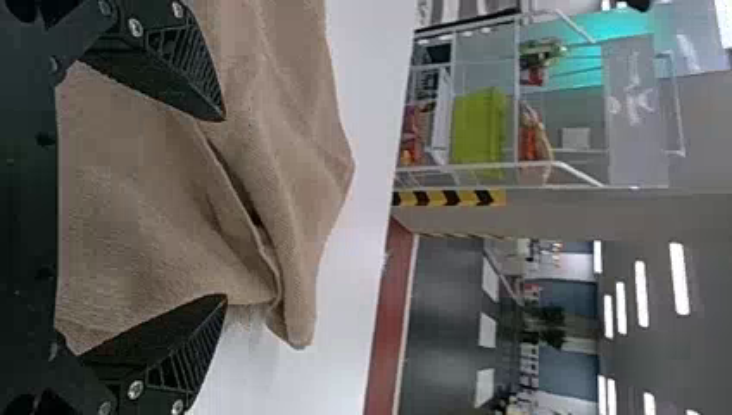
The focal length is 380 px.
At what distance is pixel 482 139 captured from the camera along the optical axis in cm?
151.8

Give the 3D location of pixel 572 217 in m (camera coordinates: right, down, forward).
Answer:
(1.185, 0.065, 2.203)

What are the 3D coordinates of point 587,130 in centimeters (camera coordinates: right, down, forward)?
(117.7, -41.0, 202.7)

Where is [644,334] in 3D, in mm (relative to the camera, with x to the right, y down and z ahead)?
(5046, 2374, 6857)

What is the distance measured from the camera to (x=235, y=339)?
318mm

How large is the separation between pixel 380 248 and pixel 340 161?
21.7 cm

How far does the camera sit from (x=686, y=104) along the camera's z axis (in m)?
1.868

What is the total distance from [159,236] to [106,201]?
0.128 feet

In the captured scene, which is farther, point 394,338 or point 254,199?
point 394,338

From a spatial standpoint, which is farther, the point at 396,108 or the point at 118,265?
the point at 396,108

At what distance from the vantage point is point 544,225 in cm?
240.0

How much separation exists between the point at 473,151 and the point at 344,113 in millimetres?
1129

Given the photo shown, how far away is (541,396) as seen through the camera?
1180.9 cm

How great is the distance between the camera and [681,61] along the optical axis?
2.003 m

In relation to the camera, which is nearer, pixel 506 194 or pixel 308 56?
pixel 308 56

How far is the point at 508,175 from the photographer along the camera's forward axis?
1608mm

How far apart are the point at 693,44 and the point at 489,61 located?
3.835 ft

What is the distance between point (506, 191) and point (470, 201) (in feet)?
0.734

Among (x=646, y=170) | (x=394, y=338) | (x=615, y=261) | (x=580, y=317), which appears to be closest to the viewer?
(x=646, y=170)

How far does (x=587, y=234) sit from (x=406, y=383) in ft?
5.846

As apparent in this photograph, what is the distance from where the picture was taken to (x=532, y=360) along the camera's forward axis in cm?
1219.3

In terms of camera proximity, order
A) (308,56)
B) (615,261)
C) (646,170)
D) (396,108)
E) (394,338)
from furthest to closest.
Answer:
(615,261) > (394,338) > (646,170) > (396,108) > (308,56)

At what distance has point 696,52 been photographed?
6.538ft
